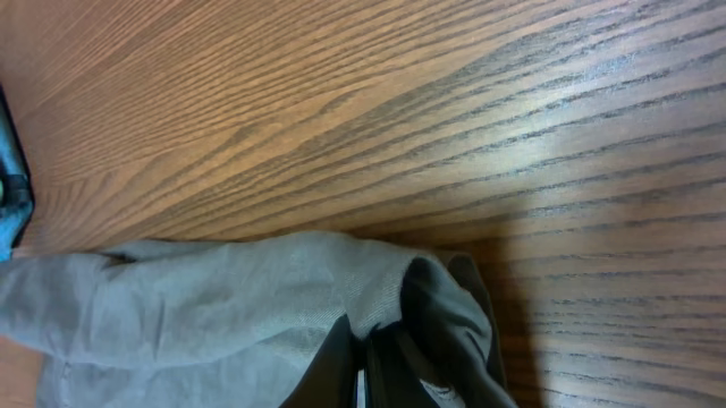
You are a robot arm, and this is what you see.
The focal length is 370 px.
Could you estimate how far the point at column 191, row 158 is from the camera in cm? About 26.0 centimeters
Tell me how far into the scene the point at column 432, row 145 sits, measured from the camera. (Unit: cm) About 16.6 centimeters
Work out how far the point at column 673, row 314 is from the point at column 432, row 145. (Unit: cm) About 10.7 centimeters
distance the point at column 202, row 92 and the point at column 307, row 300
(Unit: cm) About 15.5 centimeters
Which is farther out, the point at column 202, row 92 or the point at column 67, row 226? The point at column 67, row 226
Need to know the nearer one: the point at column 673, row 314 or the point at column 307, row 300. The point at column 673, row 314
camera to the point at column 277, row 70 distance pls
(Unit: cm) About 20.9 centimeters
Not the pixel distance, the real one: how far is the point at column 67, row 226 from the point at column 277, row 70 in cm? About 33.0 centimeters
